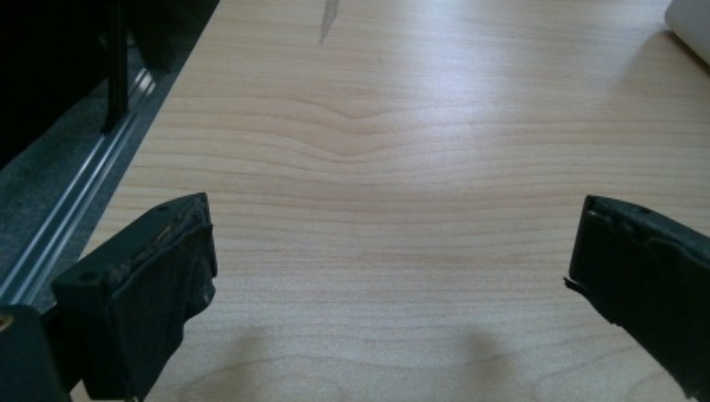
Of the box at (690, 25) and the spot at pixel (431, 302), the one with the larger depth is the box at (690, 25).
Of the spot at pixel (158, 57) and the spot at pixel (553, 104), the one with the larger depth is the spot at pixel (158, 57).
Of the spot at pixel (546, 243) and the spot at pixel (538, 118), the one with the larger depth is the spot at pixel (538, 118).
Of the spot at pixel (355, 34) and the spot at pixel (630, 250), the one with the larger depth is the spot at pixel (355, 34).
